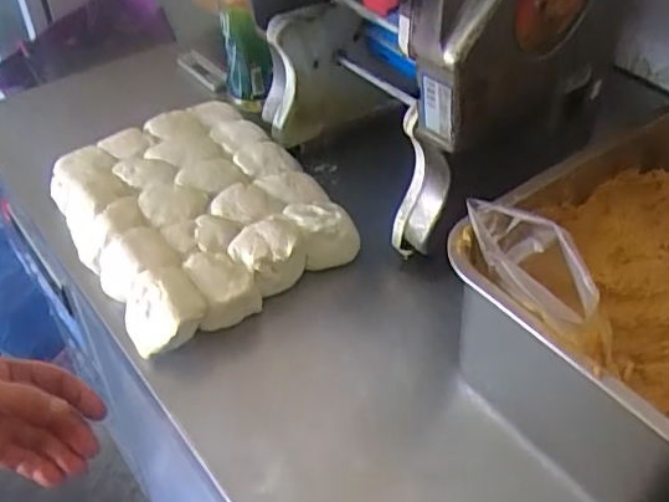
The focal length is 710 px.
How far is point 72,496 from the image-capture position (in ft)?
4.436

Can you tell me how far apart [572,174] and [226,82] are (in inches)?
18.54

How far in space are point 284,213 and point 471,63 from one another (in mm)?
255

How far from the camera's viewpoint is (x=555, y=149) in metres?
0.740

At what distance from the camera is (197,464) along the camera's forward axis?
24.26 inches

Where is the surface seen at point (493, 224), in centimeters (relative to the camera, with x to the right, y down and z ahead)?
(11.4, -1.9, 51.0)

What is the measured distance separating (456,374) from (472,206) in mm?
200

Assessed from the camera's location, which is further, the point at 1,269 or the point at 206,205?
the point at 1,269

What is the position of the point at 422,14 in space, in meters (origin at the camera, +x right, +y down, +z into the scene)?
(0.068, -0.181, 0.546)

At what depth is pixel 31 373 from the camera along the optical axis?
1.549 feet

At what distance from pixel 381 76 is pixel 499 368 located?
1.100 ft

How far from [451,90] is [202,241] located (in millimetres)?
278

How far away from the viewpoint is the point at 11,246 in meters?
1.244

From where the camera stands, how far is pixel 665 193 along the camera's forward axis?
0.670 meters

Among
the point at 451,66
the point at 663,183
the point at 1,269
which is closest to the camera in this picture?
the point at 451,66

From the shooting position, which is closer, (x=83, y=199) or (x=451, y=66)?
(x=451, y=66)

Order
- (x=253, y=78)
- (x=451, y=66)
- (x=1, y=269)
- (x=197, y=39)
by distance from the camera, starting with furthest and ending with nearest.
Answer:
(x=1, y=269)
(x=197, y=39)
(x=253, y=78)
(x=451, y=66)

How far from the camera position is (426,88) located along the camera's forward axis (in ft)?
1.879

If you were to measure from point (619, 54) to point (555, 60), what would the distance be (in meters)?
0.390

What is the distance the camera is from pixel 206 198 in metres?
0.722

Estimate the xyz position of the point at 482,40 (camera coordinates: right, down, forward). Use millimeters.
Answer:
(109, -155, 524)

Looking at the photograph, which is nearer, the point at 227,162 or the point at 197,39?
the point at 227,162

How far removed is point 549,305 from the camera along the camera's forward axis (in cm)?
47.0
